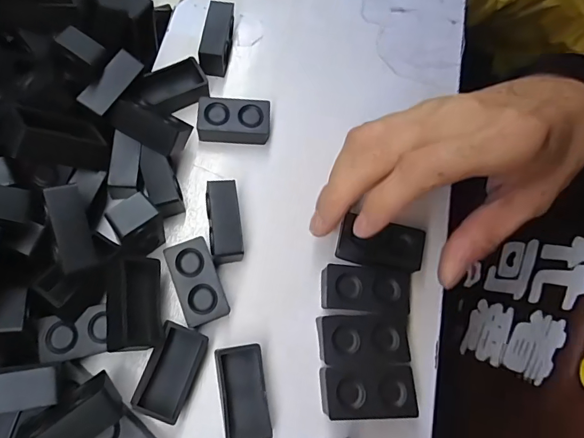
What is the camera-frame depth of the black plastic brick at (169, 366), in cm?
20.9
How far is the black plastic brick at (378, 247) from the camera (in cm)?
23.2
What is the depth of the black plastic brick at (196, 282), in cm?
22.6
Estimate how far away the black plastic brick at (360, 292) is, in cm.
22.7
